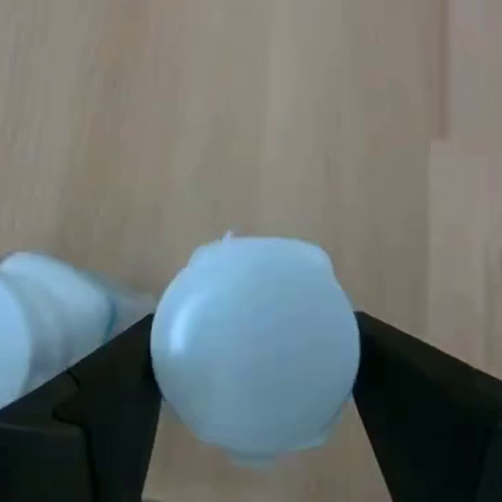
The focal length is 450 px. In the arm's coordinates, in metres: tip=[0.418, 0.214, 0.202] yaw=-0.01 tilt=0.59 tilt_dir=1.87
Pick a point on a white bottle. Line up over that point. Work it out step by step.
White bottle: at (257, 350)
Spot straight below the gripper: (254, 334)
Gap right in the image ~ 0.003 m
Gap up in the image ~ -0.004 m
Image right, in the arm's axes = (cos(yaw), sin(yaw)) = (cos(-0.01), sin(-0.01)) = (1.000, -0.010)
Image up, in the arm's axes = (-sin(yaw), cos(yaw)) = (0.010, 1.000)
Move = gap right * image right + gap up * image up = 0.003 * (1.000, -0.010) + (-0.004) * (0.010, 1.000) = (0.003, -0.004) m
New position = tip + move = (0.418, 0.214) + (0.003, -0.004) = (0.421, 0.210) m
Distance to move = sqrt(0.003**2 + (-0.004)**2) = 0.005 m
Lined up already (within 0.02 m)? 0.005 < 0.02, so yes
